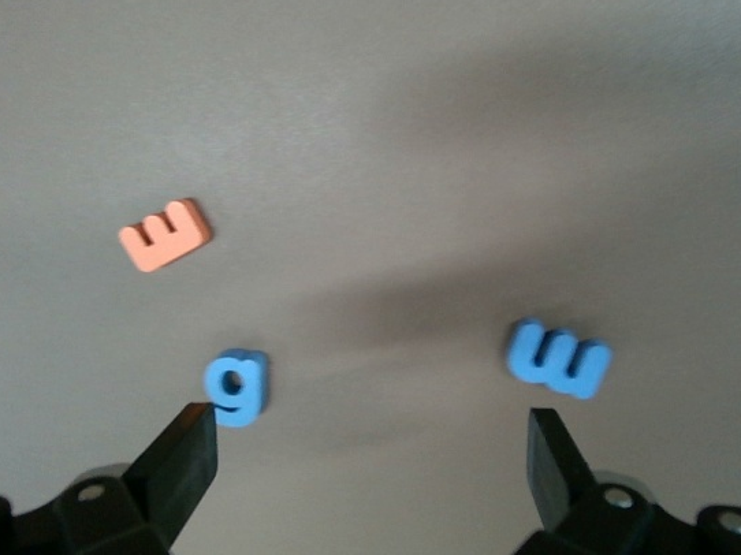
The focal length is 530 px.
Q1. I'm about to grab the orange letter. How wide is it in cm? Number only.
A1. 1.9

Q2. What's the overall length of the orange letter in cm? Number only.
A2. 3.4

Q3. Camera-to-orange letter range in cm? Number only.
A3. 21.3

